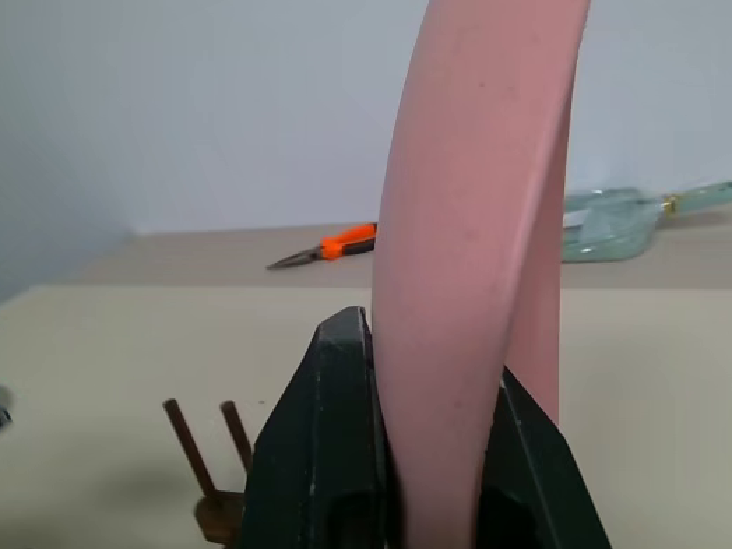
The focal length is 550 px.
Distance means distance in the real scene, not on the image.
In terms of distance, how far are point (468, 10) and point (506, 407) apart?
1.83 inches

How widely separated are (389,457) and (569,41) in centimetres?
4.9

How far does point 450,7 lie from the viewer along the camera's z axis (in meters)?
0.065

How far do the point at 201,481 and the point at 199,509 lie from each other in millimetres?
18

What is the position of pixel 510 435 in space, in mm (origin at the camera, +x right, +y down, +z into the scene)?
(17, 19, 64)

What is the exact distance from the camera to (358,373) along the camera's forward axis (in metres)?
0.070

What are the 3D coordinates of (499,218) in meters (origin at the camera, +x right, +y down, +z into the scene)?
(0.014, -0.006, 0.057)

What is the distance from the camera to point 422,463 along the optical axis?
60 millimetres

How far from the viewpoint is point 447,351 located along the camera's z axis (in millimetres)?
58

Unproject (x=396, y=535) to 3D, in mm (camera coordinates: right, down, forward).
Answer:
(4, 31, 65)

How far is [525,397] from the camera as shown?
7.1cm

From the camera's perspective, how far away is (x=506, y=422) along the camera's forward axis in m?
0.066

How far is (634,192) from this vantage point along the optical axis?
540 mm

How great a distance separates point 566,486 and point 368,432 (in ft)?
0.072

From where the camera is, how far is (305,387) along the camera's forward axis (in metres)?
0.069

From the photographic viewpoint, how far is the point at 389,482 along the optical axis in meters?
0.063
